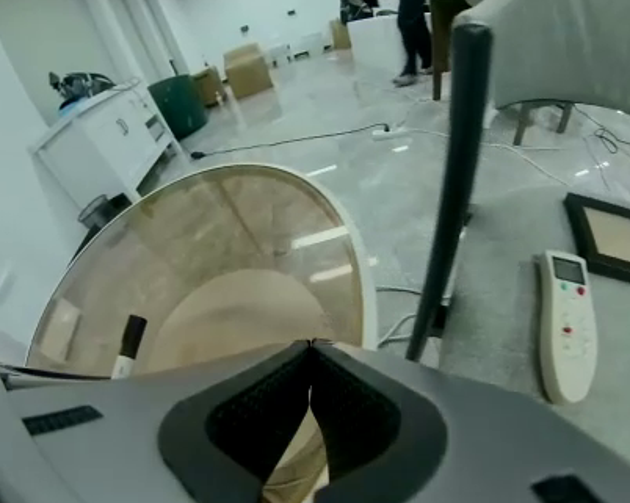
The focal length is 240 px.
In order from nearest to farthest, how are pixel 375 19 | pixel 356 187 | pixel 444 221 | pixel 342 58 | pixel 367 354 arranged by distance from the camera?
pixel 367 354 < pixel 444 221 < pixel 356 187 < pixel 375 19 < pixel 342 58

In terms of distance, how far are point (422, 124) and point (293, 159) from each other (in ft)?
2.627

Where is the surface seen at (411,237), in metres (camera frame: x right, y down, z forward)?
(0.327, -0.044, 0.774)

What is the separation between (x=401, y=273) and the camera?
2.315 ft

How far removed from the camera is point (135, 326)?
18.5 centimetres

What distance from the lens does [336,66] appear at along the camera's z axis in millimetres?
2834

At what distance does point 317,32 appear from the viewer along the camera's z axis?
13.108 ft

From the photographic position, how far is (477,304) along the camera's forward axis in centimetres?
17.9

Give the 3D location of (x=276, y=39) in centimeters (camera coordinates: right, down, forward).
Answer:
(-84.5, -459.1, 397.5)

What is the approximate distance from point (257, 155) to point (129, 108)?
1.082m

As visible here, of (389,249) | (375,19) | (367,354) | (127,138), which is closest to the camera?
(367,354)

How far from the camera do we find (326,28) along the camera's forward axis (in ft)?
13.003

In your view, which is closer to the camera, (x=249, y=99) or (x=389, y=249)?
(x=389, y=249)

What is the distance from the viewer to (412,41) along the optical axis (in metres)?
1.653

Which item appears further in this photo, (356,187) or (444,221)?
(356,187)

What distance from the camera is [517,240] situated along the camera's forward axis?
203 mm

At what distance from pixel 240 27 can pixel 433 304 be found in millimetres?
6076

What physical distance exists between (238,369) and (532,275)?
246 mm

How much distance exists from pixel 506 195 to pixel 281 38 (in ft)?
19.588

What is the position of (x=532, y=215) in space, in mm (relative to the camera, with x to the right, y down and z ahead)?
(250, -35, 215)

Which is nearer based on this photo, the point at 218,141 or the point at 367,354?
the point at 367,354

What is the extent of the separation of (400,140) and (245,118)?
1.678 metres

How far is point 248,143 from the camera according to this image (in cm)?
163.7
